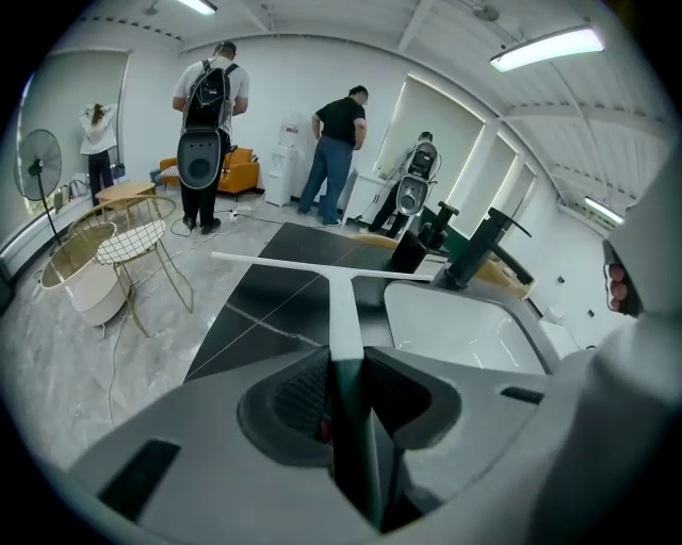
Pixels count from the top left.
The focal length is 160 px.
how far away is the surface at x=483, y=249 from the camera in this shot Around 0.3 meters.
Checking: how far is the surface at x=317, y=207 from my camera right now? Around 2.5 meters.
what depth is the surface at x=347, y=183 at Around 2.3 meters.
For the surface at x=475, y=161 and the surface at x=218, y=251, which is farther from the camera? The surface at x=475, y=161.
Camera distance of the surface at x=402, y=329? Around 0.2 meters.
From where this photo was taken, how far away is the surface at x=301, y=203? Around 2.0 meters.
